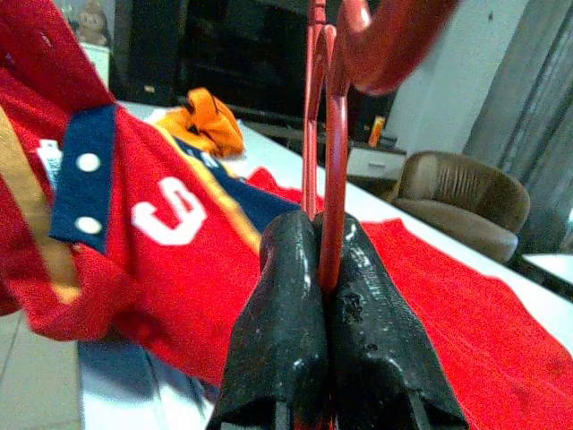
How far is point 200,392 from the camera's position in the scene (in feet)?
0.807

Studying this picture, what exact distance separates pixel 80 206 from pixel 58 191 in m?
0.018

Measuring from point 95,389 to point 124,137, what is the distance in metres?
0.175

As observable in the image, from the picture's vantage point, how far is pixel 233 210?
0.303 metres

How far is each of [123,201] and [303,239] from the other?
0.212 metres

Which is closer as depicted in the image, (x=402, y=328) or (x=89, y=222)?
(x=402, y=328)

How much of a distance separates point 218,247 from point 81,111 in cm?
15.0

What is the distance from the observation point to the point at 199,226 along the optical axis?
0.267 meters

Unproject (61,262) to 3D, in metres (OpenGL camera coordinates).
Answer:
(-0.153, -0.035, -0.246)

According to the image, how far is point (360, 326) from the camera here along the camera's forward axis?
60mm

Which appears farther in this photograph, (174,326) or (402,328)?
(174,326)

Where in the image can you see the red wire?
(333,170)

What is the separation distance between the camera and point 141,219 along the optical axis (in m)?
0.248

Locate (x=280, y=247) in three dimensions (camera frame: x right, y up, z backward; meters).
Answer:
(-0.001, -0.008, -0.074)

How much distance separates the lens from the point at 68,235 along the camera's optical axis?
22.5 cm

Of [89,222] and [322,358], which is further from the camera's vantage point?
[89,222]

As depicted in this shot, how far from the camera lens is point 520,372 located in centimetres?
34.4

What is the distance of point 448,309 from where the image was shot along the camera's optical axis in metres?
0.432
